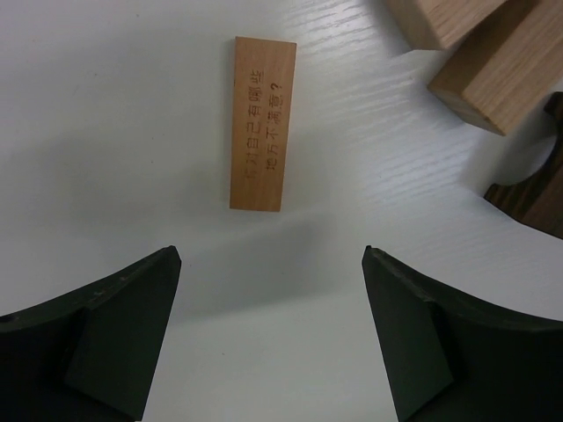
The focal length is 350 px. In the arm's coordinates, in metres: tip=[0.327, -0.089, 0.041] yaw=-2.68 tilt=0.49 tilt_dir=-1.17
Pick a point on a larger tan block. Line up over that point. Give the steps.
Larger tan block: at (507, 65)
Spot straight below the gripper: (269, 220)
Gap right in the picture ≈ 0.090 m
Gap up in the picture ≈ 0.076 m
Picture right, in the arm's axes = (cos(yaw), sin(yaw)) = (cos(-2.68), sin(-2.68)) = (-0.895, -0.445)
Picture up, in the arm's axes = (-sin(yaw), cos(yaw)) = (0.445, -0.895)
Move = gap right × picture right + gap up × picture up = 0.090 × (-0.895, -0.445) + 0.076 × (0.445, -0.895) = (-0.047, -0.108) m
New position = tip + move = (0.327, -0.089) + (-0.047, -0.108) = (0.280, -0.197) m
Distance to move = √((-0.047)² + (-0.108)²) = 0.118 m
Lined up already (within 0.02 m)? 0.118 ≥ 0.02, so no
